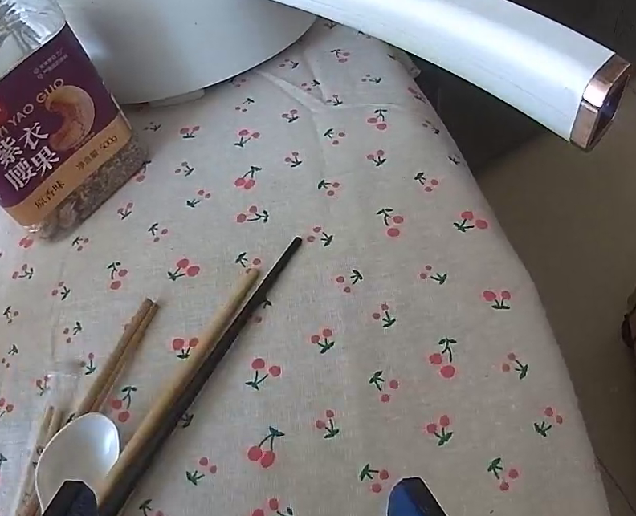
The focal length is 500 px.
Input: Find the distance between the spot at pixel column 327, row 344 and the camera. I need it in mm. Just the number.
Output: 218
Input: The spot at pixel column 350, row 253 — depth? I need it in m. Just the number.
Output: 0.243
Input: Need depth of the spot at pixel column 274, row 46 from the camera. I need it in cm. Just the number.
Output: 31.5
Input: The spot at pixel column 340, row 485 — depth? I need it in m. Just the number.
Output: 0.182
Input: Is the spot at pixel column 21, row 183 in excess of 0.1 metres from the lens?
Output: Yes.
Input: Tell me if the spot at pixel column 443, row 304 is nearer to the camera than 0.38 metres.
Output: Yes.
